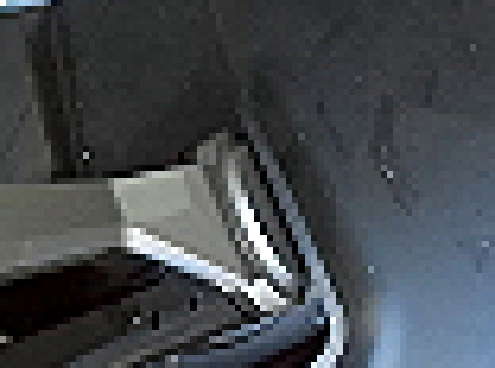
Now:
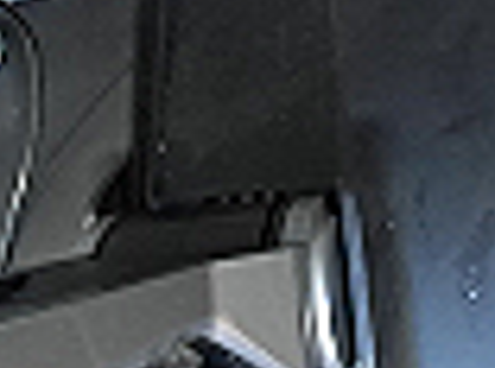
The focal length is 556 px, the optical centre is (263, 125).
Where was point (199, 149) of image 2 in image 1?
[120, 144]
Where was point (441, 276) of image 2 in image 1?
[359, 167]
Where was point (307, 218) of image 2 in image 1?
[213, 147]
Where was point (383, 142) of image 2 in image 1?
[275, 72]
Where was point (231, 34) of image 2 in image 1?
[121, 35]
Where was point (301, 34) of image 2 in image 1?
[182, 12]
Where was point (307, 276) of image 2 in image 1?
[224, 189]
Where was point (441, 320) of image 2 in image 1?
[371, 206]
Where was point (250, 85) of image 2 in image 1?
[150, 72]
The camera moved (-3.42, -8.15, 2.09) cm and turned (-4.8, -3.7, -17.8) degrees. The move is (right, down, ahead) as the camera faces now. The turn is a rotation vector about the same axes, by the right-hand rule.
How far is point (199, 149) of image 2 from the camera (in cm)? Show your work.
In image 1: (120, 144)
Lens distortion: small
Corrected for the turn = (120, 144) rotated by (4.8, 3.7, 17.8) degrees = (165, 59)
Parallax in y = 59 - 149 = -90 px
Pixels from centre = 59 - 125 = -66 px
Depth = (focal length * move down - pixels from centre * move ahead) / parallax = (556 * (-8.15) - (-66) * 2.09) / (-90) = (-4531.4 - (-137.94)) / (-90) = -4393.46 / (-90) = 48.8 cm
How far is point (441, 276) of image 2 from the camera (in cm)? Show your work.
In image 1: (359, 167)
Lens distortion: small
Corrected for the turn = (359, 167) rotated by (4.8, 3.7, 17.8) degrees = (385, 154)
Parallax in y = 154 - 276 = -122 px
Pixels from centre = 154 - 125 = 29 px
Depth = (focal length * move down - pixels from centre * move ahead) / parallax = (556 * (-8.15) - 29 * 2.09) / (-122) = (-4531.4 - 60.61) / (-122) = -4592.01 / (-122) = 37.6 cm
